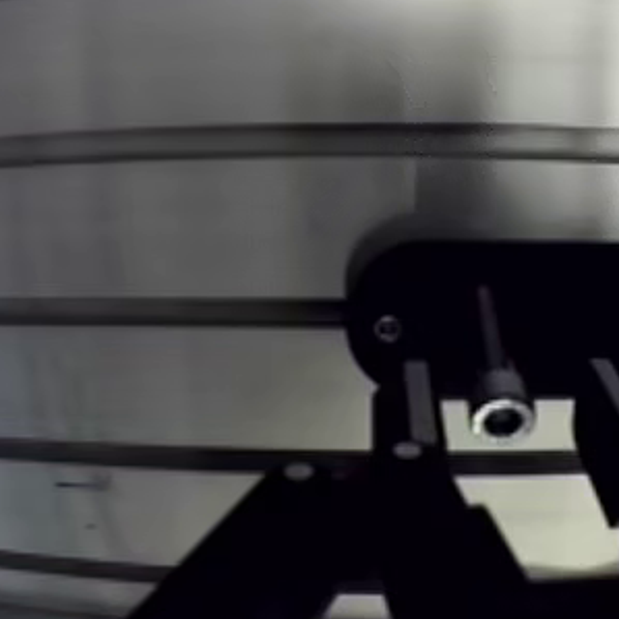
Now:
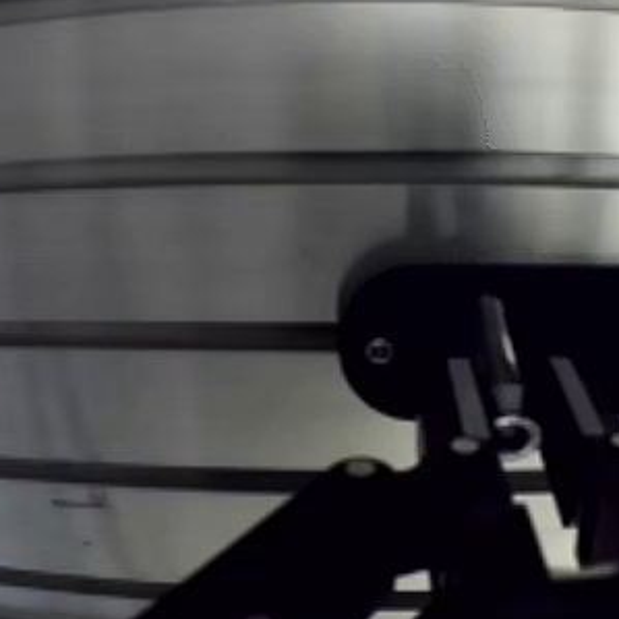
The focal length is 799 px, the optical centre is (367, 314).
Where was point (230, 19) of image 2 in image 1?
out of view
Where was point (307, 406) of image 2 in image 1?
[312, 385]
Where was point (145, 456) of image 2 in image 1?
[147, 436]
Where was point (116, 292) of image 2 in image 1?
[119, 269]
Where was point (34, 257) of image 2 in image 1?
[35, 233]
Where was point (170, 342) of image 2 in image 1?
[173, 320]
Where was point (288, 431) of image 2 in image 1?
[293, 411]
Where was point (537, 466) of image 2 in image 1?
[545, 448]
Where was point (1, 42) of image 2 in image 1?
[3, 15]
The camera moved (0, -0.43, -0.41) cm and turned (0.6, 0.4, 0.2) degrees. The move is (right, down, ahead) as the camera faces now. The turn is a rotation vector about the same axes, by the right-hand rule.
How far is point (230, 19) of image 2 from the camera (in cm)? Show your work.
In image 1: out of view, so can't triangulate
Estimated depth ≈ 20.0 cm
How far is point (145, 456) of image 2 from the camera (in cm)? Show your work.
In image 1: (147, 436)
Lens distortion: too large to triangulate
Estimated depth ≈ 24.7 cm
